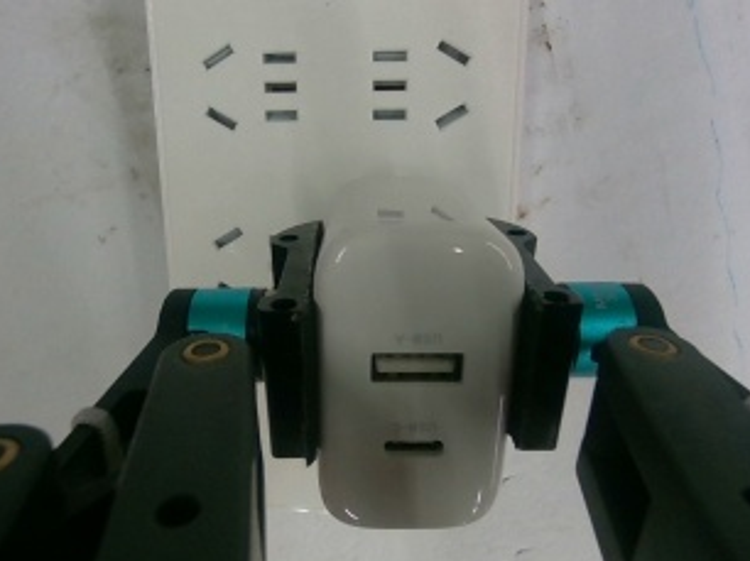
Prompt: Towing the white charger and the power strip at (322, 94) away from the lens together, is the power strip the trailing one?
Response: no

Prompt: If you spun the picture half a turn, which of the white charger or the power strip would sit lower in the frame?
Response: the power strip

